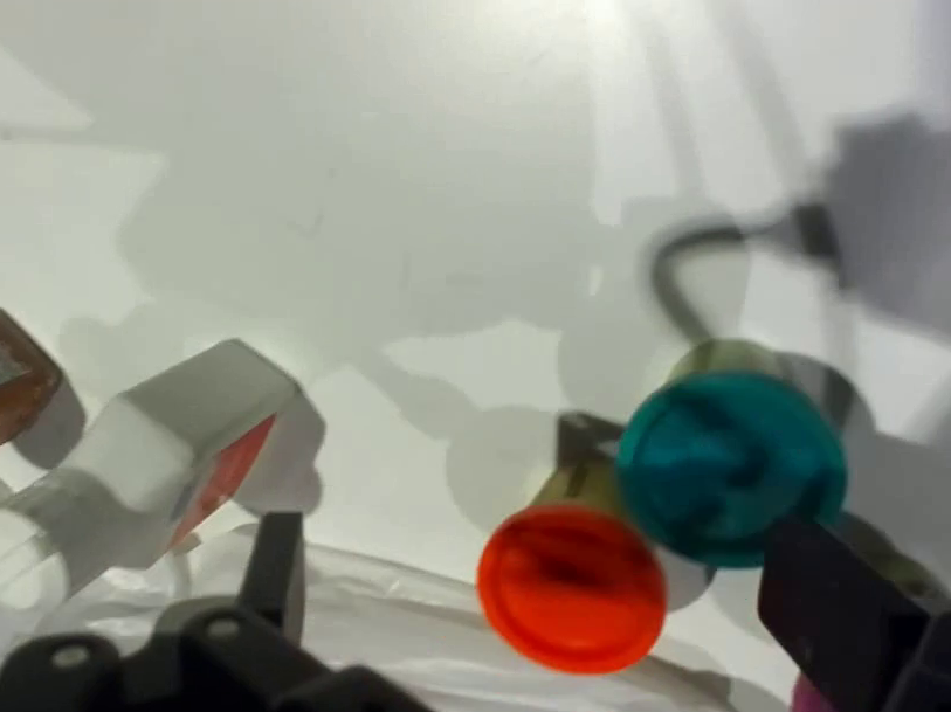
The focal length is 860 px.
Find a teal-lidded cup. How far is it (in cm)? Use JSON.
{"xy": [731, 451], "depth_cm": 20.6}
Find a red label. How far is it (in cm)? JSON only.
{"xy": [238, 457], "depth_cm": 28.7}
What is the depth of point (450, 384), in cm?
28.3
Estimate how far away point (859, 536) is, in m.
0.25
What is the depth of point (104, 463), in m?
0.24
